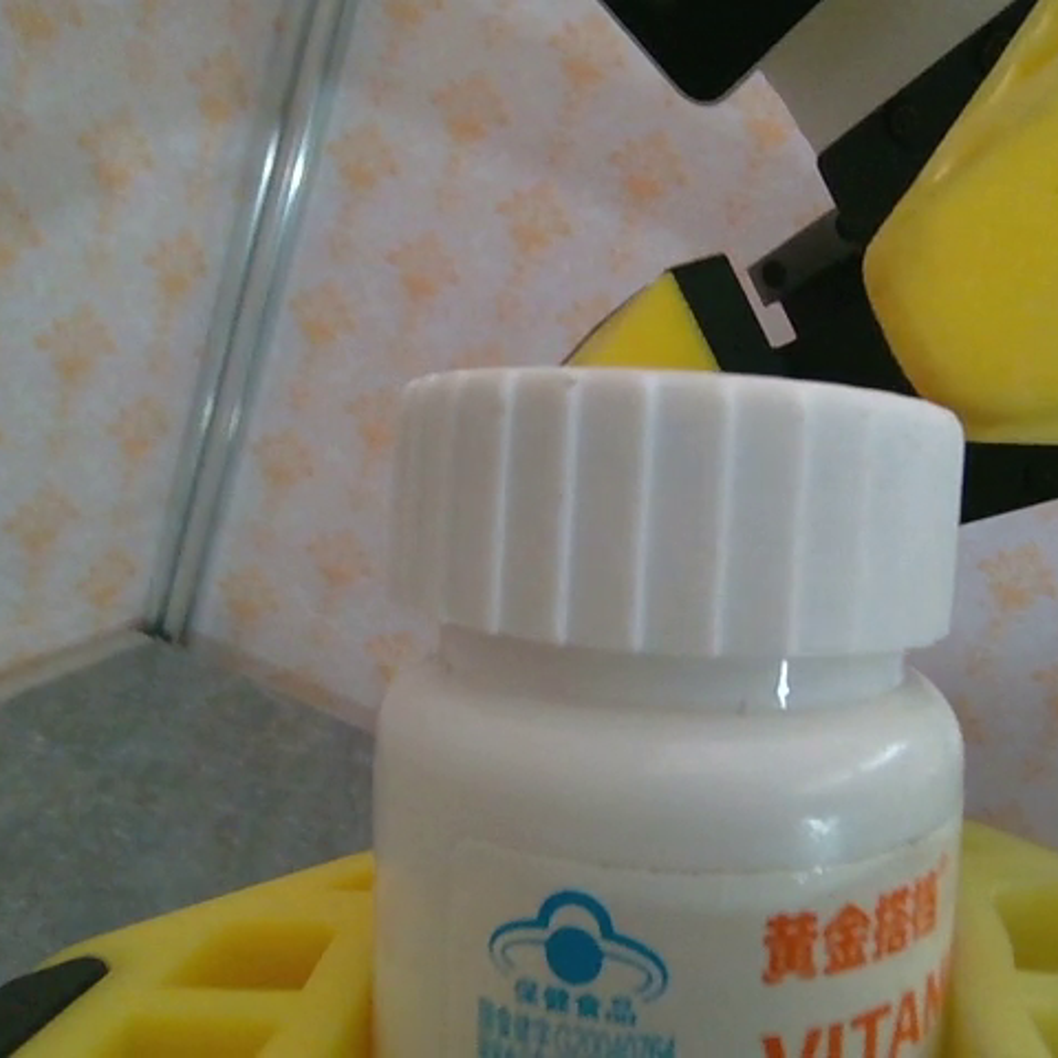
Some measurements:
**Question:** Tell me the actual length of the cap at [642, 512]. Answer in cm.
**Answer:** 3.7 cm

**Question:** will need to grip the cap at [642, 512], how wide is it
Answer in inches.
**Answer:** 0.6 in

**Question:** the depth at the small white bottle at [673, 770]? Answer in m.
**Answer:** 0.047 m

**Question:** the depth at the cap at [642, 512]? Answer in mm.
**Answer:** 46 mm

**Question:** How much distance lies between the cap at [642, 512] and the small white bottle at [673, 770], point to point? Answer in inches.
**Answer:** 0.6 in

